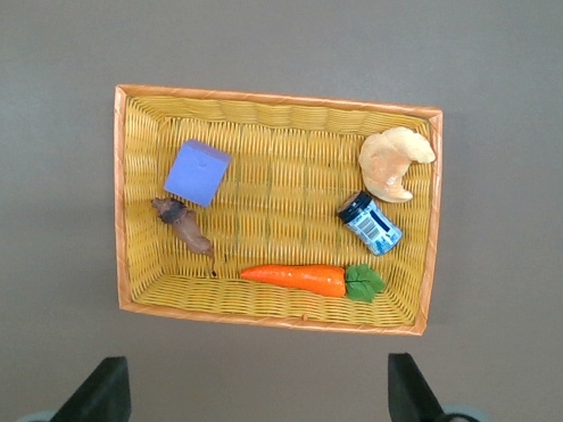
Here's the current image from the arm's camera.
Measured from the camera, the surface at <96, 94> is 59 cm away.
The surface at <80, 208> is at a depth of 61 cm.
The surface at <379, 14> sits 55 cm from the camera.
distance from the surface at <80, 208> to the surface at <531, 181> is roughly 61 cm
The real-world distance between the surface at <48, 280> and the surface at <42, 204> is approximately 11 cm.
